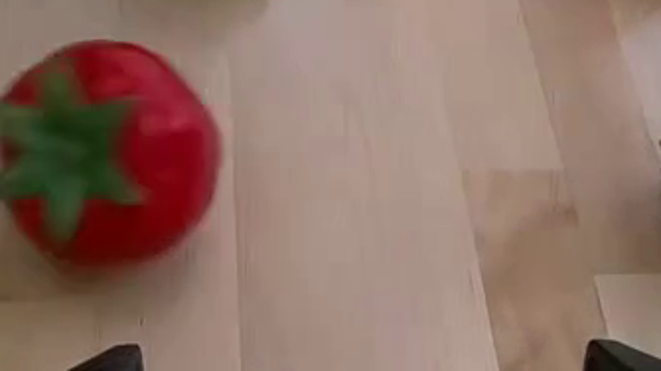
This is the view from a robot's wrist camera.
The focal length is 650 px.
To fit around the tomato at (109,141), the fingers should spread 6.7 cm.
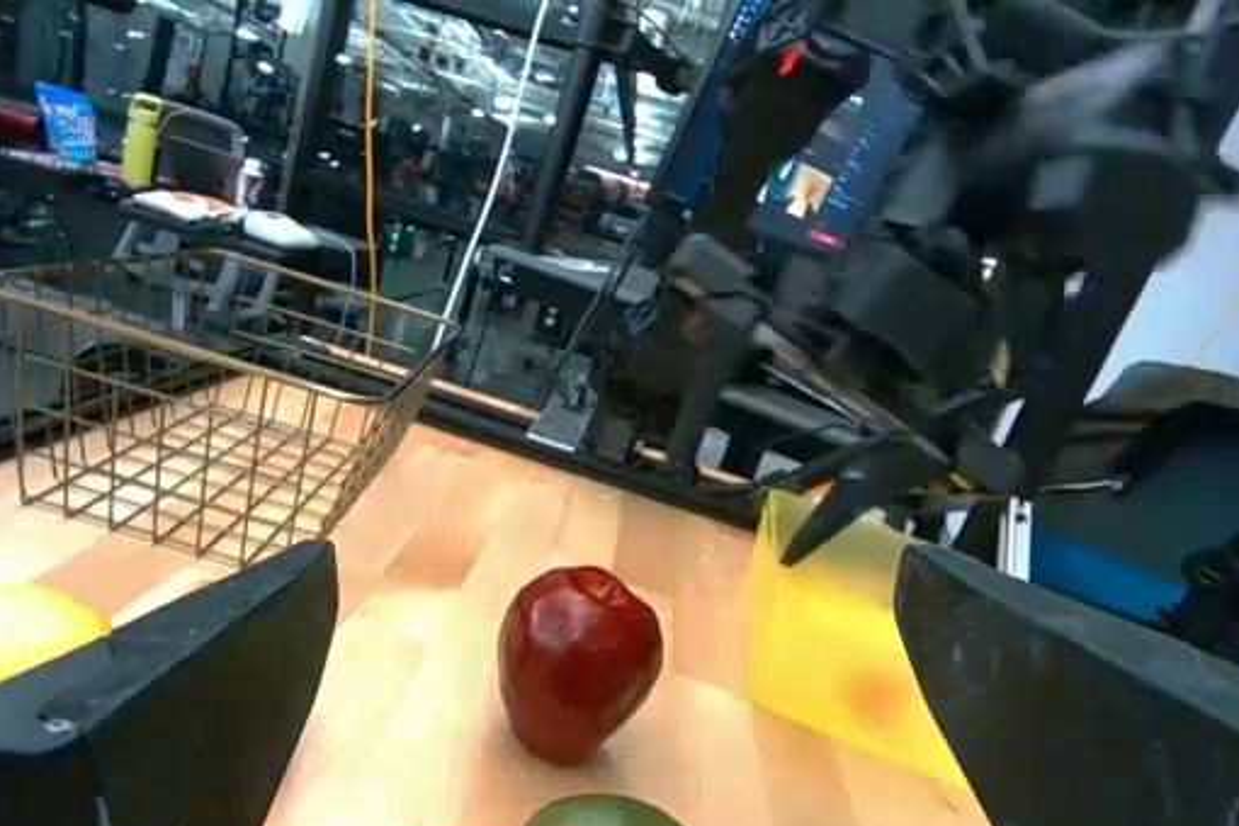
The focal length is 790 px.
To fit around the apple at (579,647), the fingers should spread 7.9 cm.
